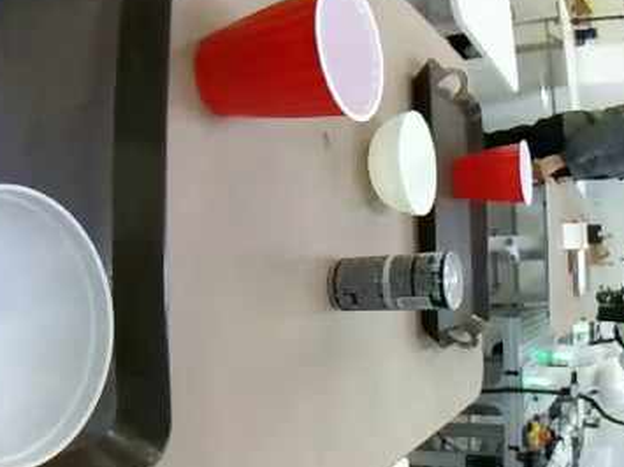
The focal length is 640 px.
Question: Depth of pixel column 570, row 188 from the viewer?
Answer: 104.0 in

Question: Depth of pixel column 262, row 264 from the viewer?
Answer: 19.4 in

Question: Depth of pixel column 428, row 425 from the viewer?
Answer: 32.2 in

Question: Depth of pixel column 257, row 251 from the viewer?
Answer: 19.2 in

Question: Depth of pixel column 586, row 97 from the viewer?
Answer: 167.3 in

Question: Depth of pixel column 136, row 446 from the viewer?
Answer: 13.3 in

